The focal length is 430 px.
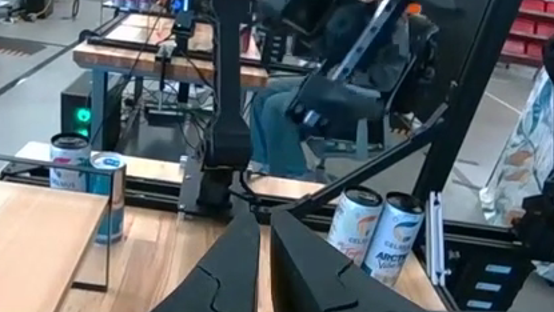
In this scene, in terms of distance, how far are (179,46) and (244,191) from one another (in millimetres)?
1183

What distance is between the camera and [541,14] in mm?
5121

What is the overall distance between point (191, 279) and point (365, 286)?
0.027m

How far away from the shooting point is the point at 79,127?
86.99 inches

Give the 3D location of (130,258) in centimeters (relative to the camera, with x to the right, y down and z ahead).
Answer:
(-22.1, 15.4, 62.7)

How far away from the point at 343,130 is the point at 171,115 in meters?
2.498

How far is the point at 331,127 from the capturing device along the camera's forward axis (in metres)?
0.398

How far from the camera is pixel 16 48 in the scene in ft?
13.071

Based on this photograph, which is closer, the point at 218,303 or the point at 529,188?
the point at 218,303

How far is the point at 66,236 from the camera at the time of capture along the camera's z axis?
420 millimetres

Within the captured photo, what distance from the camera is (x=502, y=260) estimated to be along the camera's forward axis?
0.861m

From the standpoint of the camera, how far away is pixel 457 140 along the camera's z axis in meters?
0.750

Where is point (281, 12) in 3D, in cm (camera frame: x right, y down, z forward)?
(0.2, -12.1, 36.9)

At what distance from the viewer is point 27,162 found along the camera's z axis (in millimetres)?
724

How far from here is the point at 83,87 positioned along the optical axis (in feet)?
7.344

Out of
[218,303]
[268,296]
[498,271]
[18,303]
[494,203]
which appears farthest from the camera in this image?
[494,203]

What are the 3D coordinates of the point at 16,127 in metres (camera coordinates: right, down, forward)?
(-1.692, -0.188, 2.614)

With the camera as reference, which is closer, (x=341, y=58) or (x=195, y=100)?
(x=341, y=58)

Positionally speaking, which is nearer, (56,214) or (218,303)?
(218,303)

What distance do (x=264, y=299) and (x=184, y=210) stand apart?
67.1 cm

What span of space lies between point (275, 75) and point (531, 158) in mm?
1563

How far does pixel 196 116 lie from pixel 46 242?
8.006ft

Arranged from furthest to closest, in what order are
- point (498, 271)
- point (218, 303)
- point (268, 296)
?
point (498, 271) > point (268, 296) > point (218, 303)
